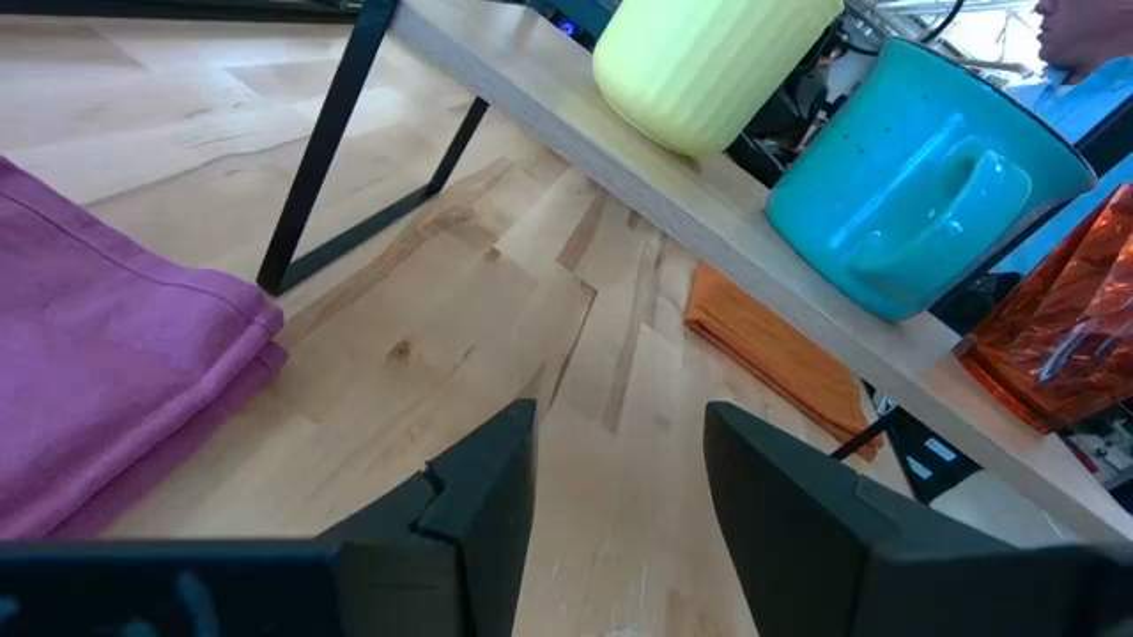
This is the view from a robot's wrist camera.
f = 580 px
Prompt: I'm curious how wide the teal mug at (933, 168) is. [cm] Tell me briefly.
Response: The width across the teal mug at (933, 168) works out to 10.9 cm.

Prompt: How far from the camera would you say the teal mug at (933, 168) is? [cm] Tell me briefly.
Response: Looking through the camera, the teal mug at (933, 168) is about 27.5 cm away.

